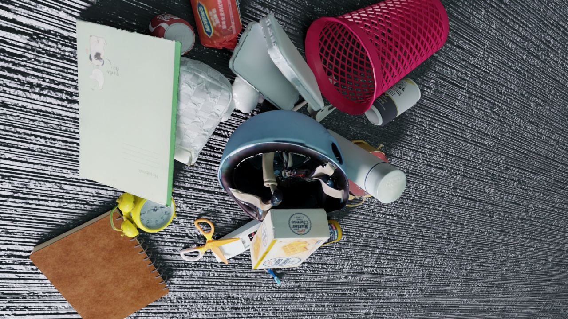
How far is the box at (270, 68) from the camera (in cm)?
71.8
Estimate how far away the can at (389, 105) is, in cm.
89.3
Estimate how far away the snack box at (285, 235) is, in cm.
79.2
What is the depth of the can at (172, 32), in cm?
61.8
